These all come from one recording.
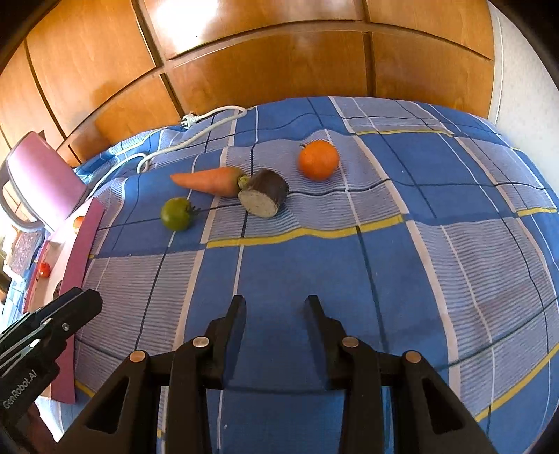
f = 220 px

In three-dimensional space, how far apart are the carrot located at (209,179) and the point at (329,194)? 4.7 inches
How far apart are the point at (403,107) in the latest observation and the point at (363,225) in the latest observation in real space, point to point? 11.8 inches
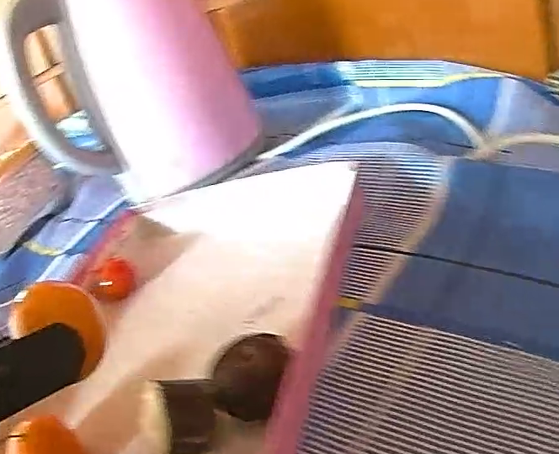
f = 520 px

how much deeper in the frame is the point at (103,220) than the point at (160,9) 4.6 inches
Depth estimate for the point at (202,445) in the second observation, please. 7.8 inches
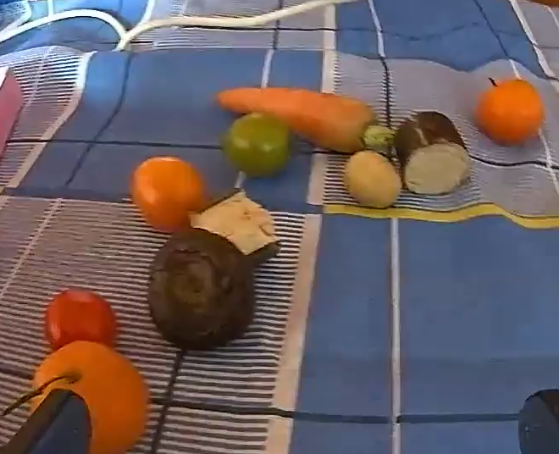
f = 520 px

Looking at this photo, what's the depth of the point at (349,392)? 6.9 inches
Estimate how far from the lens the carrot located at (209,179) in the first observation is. 8.1 inches
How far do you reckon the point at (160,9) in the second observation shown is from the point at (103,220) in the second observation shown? 8.7 inches
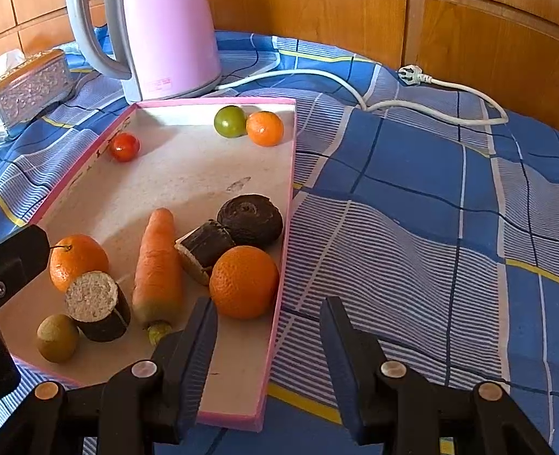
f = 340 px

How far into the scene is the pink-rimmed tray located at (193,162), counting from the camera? 11.8 inches
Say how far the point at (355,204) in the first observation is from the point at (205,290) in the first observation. 5.5 inches
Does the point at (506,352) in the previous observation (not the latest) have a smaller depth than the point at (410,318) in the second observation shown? yes
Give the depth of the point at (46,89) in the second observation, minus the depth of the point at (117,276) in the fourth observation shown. 26.5 inches
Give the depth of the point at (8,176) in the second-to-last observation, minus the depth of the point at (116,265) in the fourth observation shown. 2.8 inches
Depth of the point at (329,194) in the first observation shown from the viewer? 7.3 inches
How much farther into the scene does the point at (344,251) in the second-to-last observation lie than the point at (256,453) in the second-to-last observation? 2.7 inches
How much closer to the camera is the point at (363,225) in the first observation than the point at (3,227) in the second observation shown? 15.9 inches
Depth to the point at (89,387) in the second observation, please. 10.9 inches
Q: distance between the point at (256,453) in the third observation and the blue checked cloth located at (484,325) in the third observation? 4.0 inches
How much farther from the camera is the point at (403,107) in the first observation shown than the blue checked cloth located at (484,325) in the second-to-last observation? 3.2 inches
